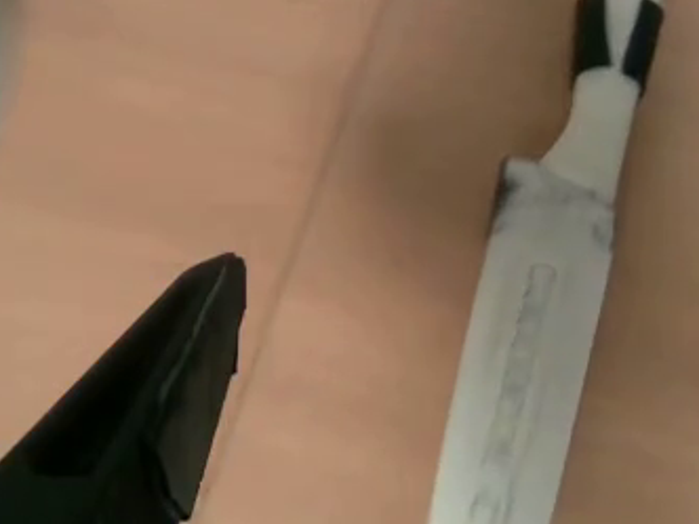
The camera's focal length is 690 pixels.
What's the range from the camera to the point at [396, 182]? In cm, please. Format: JSON

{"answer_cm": 25.4}

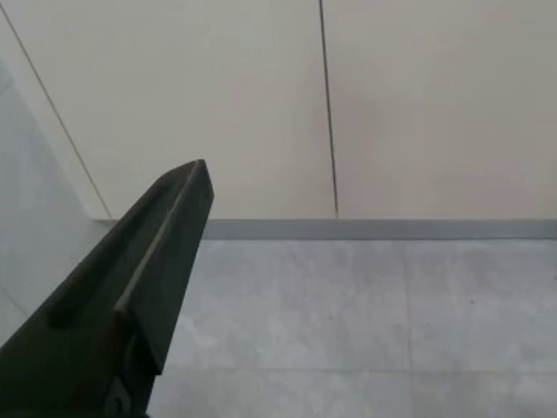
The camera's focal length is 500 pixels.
What's the range from the camera to the floor seen at [378, 328]? In cm, please. Format: JSON

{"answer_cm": 86.9}

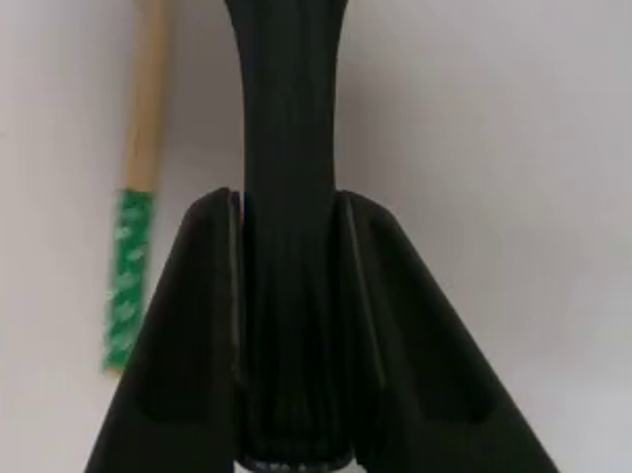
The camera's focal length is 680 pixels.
What's the range from the camera to the point at [101, 286]? In cm, please. Format: JSON

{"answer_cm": 26.3}

